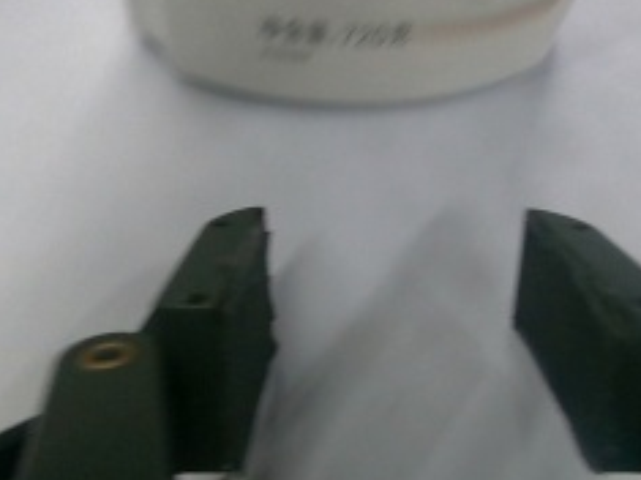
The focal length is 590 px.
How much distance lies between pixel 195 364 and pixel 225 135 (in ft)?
0.231

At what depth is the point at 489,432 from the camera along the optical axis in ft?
0.348

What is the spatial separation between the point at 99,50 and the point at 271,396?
8.9 centimetres

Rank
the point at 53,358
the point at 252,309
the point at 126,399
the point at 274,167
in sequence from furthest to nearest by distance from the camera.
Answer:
1. the point at 274,167
2. the point at 53,358
3. the point at 252,309
4. the point at 126,399

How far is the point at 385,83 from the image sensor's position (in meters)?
0.128

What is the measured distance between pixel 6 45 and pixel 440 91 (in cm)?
9.8

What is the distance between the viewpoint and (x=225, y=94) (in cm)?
13.7

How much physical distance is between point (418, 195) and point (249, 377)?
0.201 ft

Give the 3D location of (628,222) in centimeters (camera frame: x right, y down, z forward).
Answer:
(6.9, -0.4, 12.8)

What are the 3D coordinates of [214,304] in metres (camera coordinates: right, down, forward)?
(-0.013, 0.008, 0.073)

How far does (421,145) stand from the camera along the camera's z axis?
0.134 m

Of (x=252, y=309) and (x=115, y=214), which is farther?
(x=115, y=214)

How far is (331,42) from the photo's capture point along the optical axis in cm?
11.9

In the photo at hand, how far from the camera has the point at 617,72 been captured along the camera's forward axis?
14.7 cm

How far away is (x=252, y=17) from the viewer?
11.6 cm

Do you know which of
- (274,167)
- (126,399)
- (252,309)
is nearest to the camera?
(126,399)

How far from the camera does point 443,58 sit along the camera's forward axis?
4.91 inches

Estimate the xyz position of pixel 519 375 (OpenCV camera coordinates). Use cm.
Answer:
(3.8, 2.6, 11.1)

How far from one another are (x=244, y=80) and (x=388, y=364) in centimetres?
6.7

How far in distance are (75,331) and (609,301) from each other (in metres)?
0.091

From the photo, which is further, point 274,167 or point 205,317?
point 274,167

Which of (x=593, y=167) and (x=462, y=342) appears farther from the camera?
(x=593, y=167)

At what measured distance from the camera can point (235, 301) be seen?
0.252 feet
